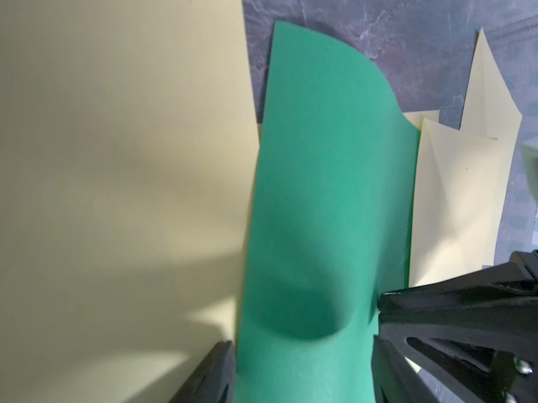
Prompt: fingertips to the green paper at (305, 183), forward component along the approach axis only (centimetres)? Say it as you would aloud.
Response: Four centimetres.

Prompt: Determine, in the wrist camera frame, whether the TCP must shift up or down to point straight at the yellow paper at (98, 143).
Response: Up.

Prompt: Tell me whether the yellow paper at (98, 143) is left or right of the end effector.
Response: Left.

